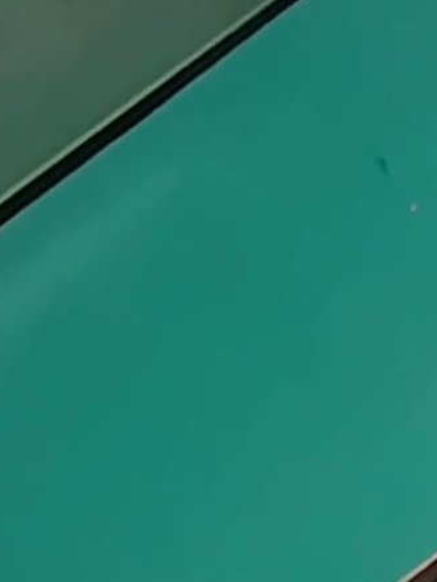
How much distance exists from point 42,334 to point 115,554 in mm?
91

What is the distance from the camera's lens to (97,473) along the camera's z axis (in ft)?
1.247

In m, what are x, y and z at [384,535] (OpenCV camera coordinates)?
(0.065, 0.095, 0.365)

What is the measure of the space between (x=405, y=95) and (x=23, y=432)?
0.226 meters

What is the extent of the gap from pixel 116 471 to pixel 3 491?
43 millimetres

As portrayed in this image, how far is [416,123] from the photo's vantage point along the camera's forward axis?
0.424 metres

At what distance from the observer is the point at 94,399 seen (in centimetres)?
38.4

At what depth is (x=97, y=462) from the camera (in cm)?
38.0

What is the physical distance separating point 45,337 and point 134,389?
0.041 m

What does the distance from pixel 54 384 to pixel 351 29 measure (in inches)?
8.44

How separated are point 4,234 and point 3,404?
0.068 m

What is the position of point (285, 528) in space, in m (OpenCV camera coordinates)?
(0.027, 0.093, 0.373)

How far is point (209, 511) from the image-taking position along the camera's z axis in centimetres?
37.8

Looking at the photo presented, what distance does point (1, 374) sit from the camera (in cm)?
38.3

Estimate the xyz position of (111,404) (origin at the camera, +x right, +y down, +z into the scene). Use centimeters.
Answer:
(-4.2, 4.5, 38.4)

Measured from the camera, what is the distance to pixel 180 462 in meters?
0.382

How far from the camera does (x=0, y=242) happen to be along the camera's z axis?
388mm

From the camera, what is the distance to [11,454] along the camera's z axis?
0.378 m
